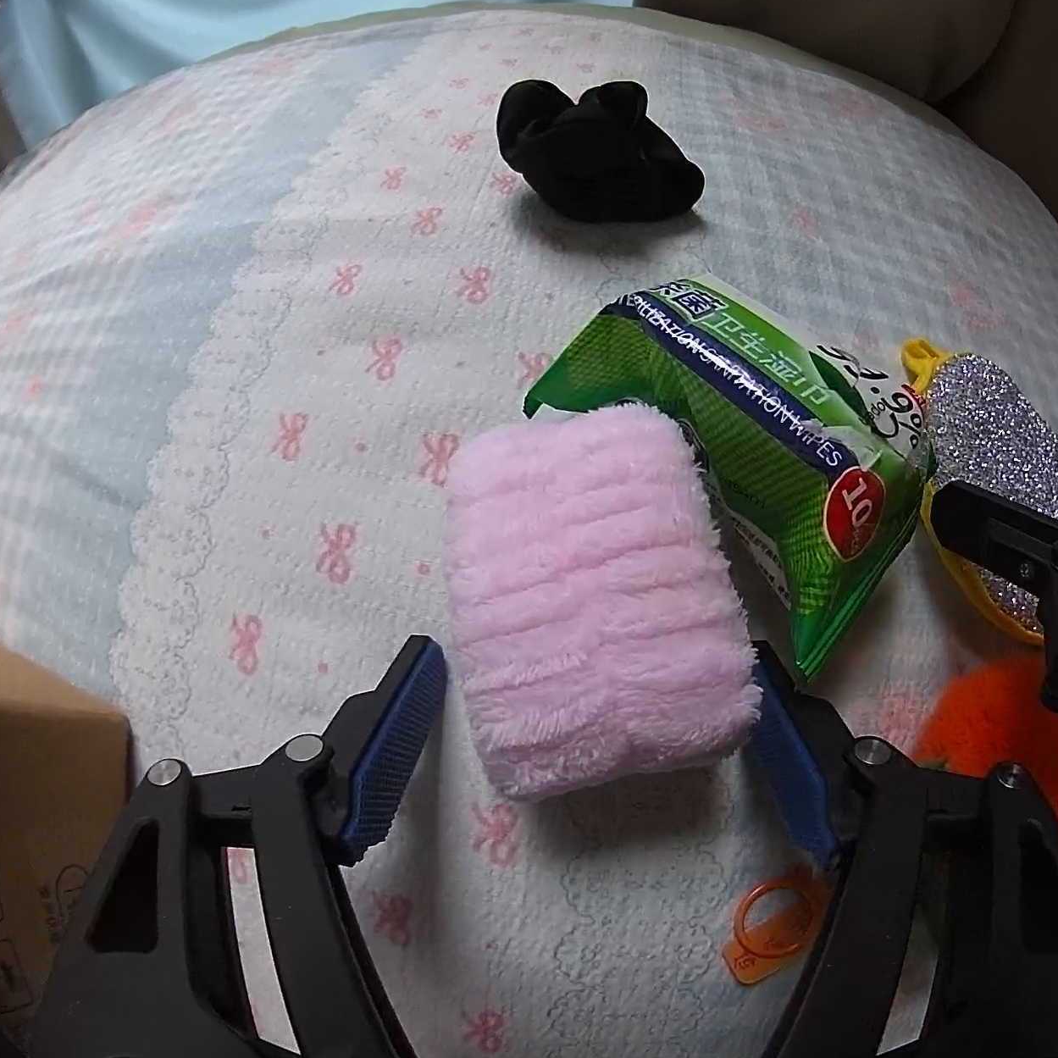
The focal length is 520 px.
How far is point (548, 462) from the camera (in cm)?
9.1
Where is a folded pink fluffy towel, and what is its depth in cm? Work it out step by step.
Location: (590, 596)
Edge pixels: (450, 628), (728, 567)
Size in the image = sqrt((728 - 450)**2 + (628 - 567)**2) = 285 px
Actual size ~ 4.6 cm
Depth = focal length * actual size / size in the image = 520 * 4.6 / 285 = 8.4 cm
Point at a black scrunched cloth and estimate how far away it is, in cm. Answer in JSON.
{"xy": [599, 152], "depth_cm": 14.7}
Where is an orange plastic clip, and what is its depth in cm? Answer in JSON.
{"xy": [769, 927], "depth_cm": 9.6}
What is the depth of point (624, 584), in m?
0.080
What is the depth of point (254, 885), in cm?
8.7
